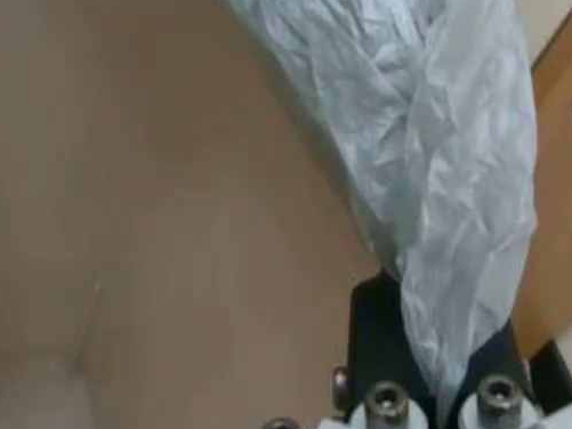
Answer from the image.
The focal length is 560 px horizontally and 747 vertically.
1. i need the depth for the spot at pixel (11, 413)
388mm
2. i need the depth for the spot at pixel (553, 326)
552mm
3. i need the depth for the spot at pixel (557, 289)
478mm
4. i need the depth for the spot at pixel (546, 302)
494mm
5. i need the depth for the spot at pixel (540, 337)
563mm
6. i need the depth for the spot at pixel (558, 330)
571mm
